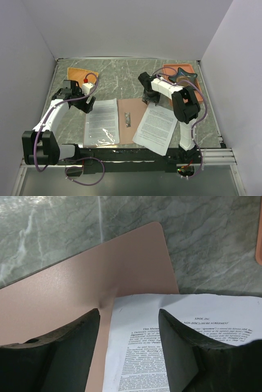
1. Forward distance along the gripper's axis, fingertips to the folder at <82, 277>? Use inches. Just the number.
0.7
2. To get my fingers lined up with the folder at <82, 277>, which way and how far do I move sideways? Use inches.
left by 1.6
